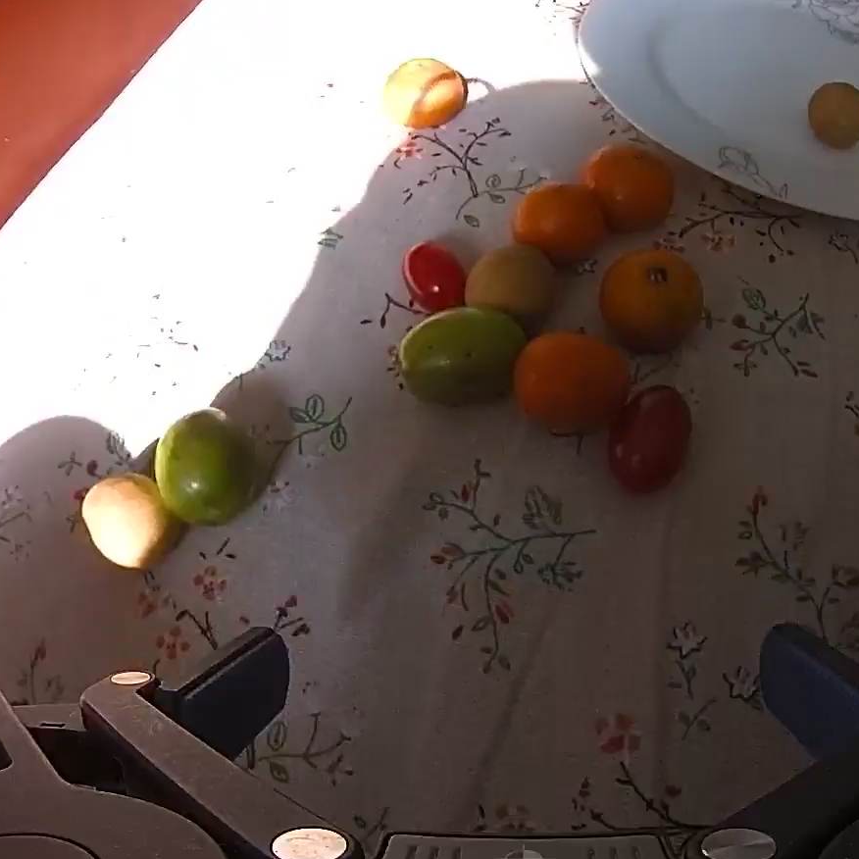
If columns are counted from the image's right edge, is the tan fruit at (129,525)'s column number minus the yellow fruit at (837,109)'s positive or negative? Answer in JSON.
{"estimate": "positive"}
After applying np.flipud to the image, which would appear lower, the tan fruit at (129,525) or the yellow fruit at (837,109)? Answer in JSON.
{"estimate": "the yellow fruit"}
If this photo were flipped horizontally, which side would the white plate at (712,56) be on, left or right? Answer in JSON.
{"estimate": "left"}
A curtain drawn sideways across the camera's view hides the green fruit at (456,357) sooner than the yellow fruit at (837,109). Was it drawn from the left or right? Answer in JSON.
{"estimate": "left"}
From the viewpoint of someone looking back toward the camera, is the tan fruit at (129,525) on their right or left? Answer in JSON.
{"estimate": "right"}
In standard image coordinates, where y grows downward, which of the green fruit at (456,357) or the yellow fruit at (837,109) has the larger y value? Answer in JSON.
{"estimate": "the green fruit"}
